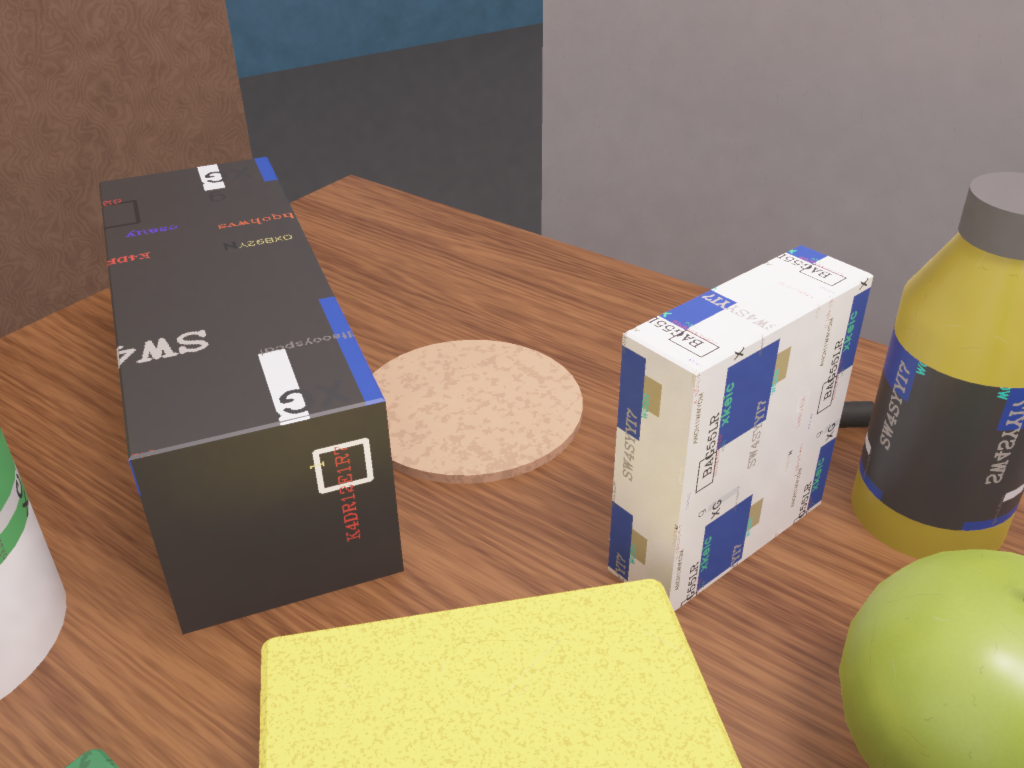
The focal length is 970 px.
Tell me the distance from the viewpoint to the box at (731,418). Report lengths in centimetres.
26.8
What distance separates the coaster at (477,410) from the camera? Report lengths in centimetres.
38.0
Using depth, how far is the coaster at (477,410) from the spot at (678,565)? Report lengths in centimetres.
12.0
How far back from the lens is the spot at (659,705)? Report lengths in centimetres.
24.1
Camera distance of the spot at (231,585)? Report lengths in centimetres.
29.1
